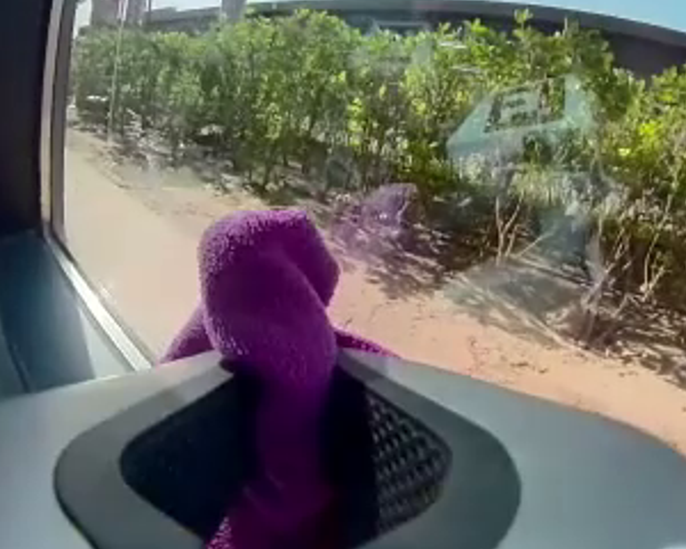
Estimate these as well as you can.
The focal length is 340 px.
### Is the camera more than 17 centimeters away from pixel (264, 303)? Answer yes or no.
no

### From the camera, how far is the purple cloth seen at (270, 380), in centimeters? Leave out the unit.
9.2

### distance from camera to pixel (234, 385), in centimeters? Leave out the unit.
9.0

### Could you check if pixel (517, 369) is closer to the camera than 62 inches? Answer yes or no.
yes

